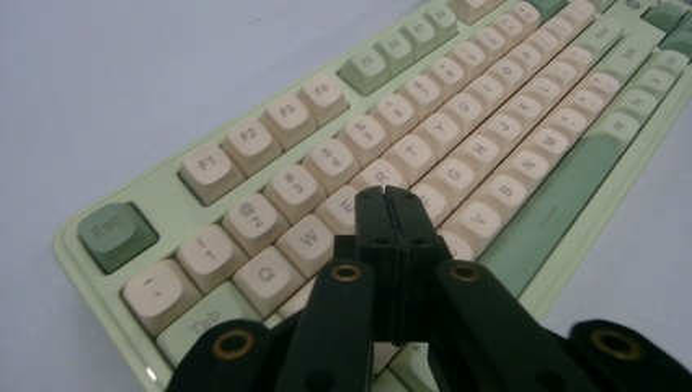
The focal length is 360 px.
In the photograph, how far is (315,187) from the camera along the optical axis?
5.16 inches

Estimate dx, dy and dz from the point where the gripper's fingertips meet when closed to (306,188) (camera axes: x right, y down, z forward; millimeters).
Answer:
(-24, -10, 17)

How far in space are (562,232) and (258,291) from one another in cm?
11.6

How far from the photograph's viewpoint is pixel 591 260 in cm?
16.0

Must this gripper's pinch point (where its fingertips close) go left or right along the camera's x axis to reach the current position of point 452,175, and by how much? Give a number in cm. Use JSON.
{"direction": "right", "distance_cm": 3.3}

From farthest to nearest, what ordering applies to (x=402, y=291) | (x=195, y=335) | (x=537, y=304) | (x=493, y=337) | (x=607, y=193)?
(x=607, y=193) > (x=537, y=304) > (x=195, y=335) > (x=402, y=291) > (x=493, y=337)

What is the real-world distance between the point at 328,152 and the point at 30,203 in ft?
0.448

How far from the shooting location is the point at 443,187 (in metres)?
0.140

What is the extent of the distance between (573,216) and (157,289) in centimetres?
15.4

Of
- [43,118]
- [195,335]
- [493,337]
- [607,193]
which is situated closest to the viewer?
[493,337]

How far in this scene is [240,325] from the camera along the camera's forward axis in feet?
0.197

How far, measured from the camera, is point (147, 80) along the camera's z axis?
198 mm

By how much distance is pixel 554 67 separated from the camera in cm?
18.2

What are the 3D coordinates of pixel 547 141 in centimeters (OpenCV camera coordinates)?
(8.9, -2.4, 15.6)

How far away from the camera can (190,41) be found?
0.712ft

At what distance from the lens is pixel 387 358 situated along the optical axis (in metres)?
0.105

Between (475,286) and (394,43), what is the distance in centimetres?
13.8

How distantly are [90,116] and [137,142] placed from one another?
0.033 meters

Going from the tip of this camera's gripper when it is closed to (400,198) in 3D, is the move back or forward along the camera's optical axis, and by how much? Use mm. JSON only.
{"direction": "back", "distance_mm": 23}

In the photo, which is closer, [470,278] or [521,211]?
[470,278]

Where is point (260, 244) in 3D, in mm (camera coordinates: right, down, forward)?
(-29, 16, 121)

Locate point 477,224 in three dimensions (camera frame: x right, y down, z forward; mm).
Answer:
(49, 10, 132)

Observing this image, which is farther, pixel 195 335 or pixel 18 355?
pixel 18 355

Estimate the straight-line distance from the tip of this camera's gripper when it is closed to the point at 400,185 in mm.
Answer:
31

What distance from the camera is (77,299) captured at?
0.137 meters

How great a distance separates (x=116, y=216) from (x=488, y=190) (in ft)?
0.440

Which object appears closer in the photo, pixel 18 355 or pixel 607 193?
pixel 18 355
